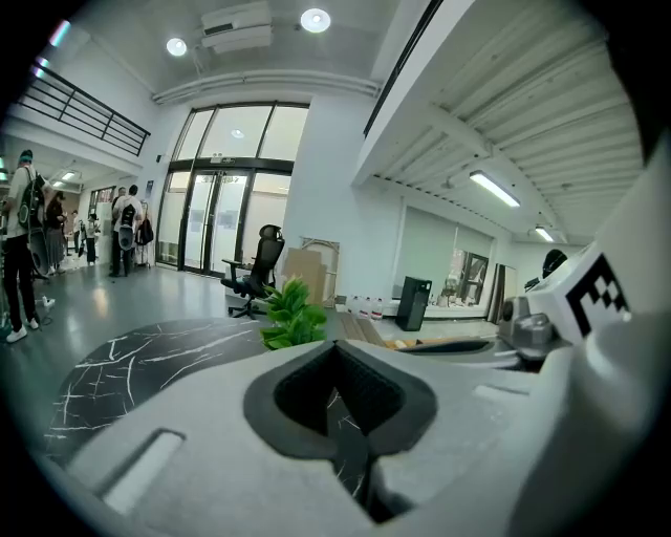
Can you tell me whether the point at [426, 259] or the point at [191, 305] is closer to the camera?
The point at [191, 305]

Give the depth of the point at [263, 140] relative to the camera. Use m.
2.82 metres

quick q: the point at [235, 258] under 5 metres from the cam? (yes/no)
Yes

